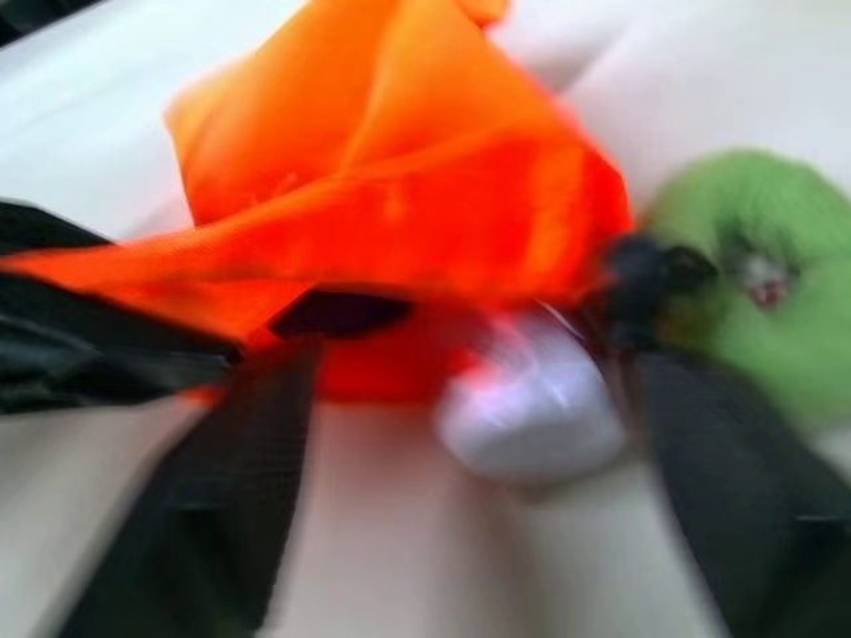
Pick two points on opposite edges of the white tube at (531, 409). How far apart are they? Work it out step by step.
Real size ≈ 3.2 cm
Opposite edges: (462, 462), (594, 362)
Size in the image = √((594 − 462)² + (462 − 362)²) = 166 px
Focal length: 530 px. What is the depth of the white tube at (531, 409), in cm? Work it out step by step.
Depth = focal length × real size / size in the image = 530 × 3.2 / 166 = 10.2 cm
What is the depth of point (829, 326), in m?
0.091
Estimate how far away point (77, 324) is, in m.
0.080
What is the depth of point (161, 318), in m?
0.087
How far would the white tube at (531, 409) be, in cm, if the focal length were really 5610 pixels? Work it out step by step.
Depth = focal length × real size / size in the image = 5610 × 3.2 / 166 = 108.1 cm
